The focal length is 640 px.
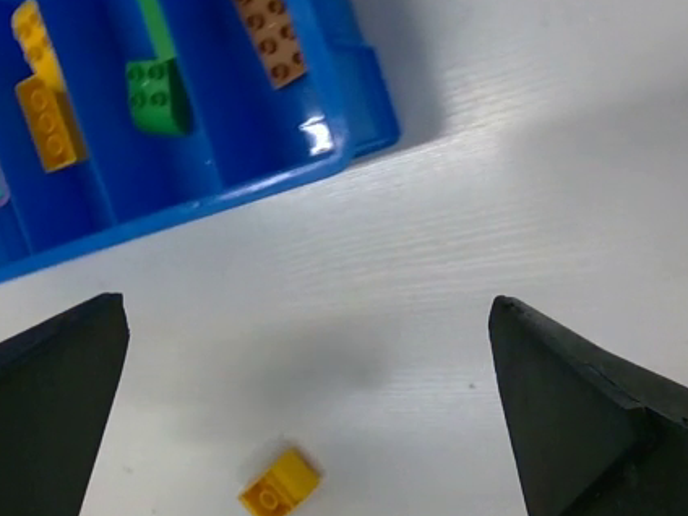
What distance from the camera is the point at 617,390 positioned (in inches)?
3.59

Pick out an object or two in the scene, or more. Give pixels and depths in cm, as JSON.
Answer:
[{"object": "tray", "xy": [122, 227], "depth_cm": 34.6}, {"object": "yellow lego", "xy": [281, 485], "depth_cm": 43.7}]

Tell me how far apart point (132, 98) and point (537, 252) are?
0.261 meters

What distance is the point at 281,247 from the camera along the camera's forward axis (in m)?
0.409

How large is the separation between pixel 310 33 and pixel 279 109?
4.21 inches

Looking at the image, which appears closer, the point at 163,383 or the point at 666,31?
the point at 666,31

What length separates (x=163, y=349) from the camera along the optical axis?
47.5 cm

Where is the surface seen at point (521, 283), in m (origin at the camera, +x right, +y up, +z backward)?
(0.097, -0.013, -0.352)

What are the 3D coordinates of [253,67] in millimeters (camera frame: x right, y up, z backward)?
(-54, 114, -374)

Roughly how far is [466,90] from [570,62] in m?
0.053

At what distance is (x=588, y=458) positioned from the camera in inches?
3.75

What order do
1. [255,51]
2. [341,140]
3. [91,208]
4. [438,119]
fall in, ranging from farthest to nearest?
1. [91,208]
2. [255,51]
3. [438,119]
4. [341,140]

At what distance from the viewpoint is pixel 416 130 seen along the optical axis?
35.3 cm

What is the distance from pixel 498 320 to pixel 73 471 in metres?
0.093

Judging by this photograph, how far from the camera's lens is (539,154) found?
330 millimetres

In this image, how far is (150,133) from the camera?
0.408m

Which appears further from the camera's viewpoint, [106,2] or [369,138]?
[106,2]

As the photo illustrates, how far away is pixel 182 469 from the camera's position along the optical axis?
50.0cm
